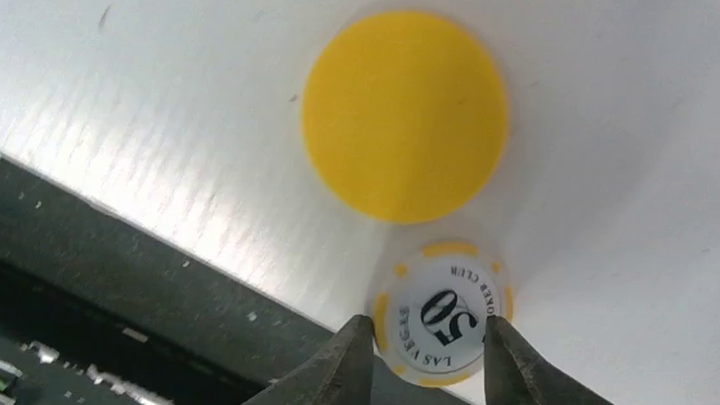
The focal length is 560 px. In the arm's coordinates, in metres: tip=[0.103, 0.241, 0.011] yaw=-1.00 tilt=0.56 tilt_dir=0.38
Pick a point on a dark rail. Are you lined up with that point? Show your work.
Dark rail: at (77, 301)
Where the gripper would land: (429, 325)
Error right in the image ≈ -0.099 m
Error up in the image ≈ 0.002 m
Image right, in the arm's axes = (cos(yaw), sin(yaw)) = (cos(-1.00), sin(-1.00)) = (0.540, -0.841)
Image up, in the arm's axes = (-sin(yaw), cos(yaw)) = (0.841, 0.540)
Move = error right * image right + error up * image up = -0.099 * (0.540, -0.841) + 0.002 * (0.841, 0.540) = (-0.052, 0.084) m
New position = tip + move = (0.103, 0.241) + (-0.052, 0.084) = (0.051, 0.325) m
Distance to move = sqrt((-0.052)^2 + 0.084^2) = 0.099 m
Lined up (within 0.02 m)? 0.099 >= 0.02, so no
